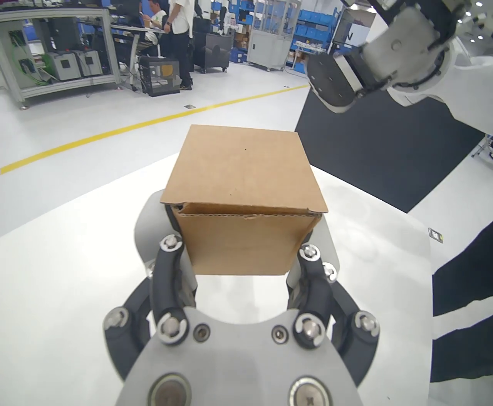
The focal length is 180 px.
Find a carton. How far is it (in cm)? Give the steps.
Position in the image: (244, 216)
Edge pixels: (160, 197), (326, 206)
Apparent size = sqrt((326 - 160)^2 + (206 - 197)^2) = 166 px
Physical size ≈ 8.3 cm
Depth = focal length * physical size / apparent size = 180 * 8.3 / 166 = 9.0 cm
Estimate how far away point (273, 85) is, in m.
3.901
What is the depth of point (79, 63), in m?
1.948
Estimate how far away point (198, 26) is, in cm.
325.5
